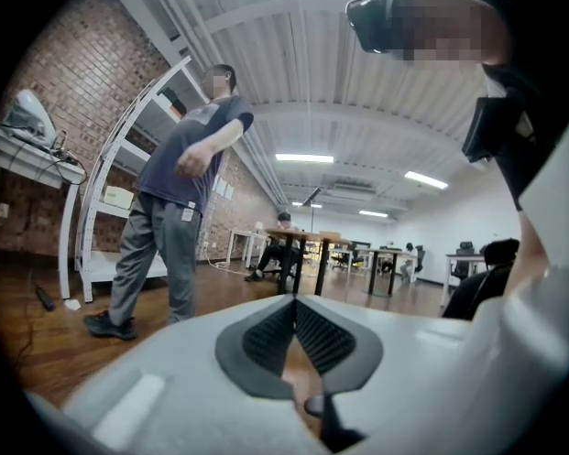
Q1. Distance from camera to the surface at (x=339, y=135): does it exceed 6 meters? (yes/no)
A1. No.

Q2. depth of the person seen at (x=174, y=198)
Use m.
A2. 0.45

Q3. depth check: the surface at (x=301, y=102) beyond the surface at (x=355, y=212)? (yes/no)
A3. No.

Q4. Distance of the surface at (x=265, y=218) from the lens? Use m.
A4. 4.58

